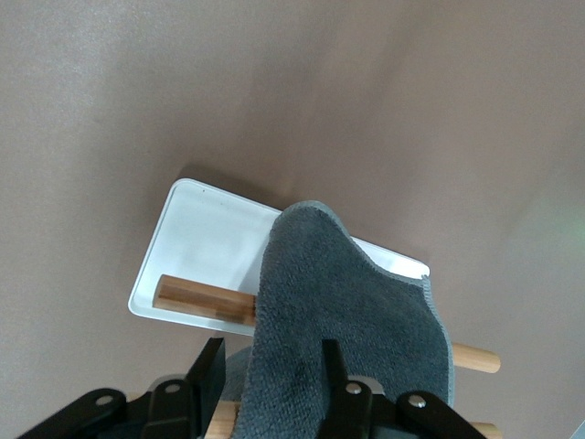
point (32, 285) distance from the tray at (202, 238): 4.5 inches
depth of point (550, 225): 15.1 inches
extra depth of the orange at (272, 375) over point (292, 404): Can't see any orange
sensor-to-point (348, 244) distance: 8.5 inches
